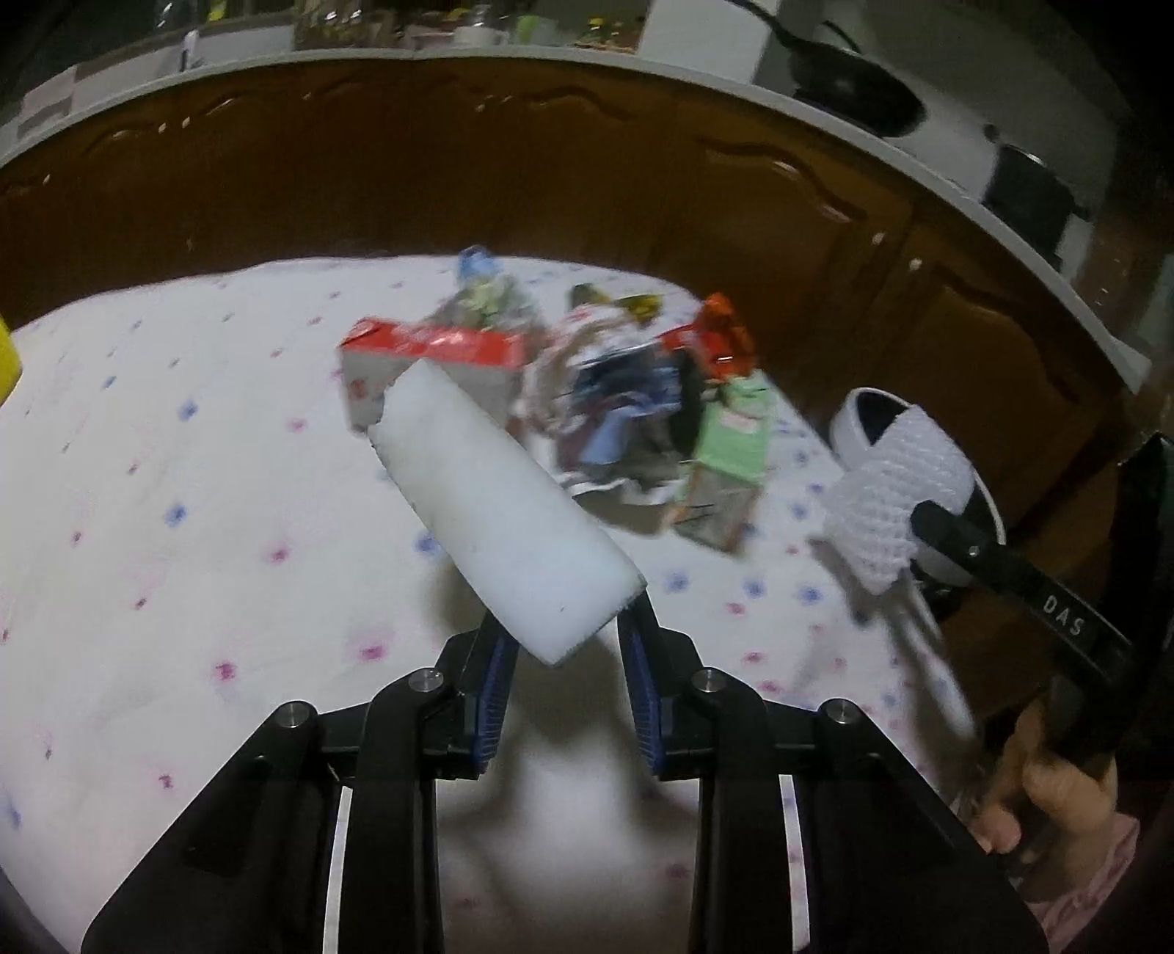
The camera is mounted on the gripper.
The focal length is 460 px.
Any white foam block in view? yes
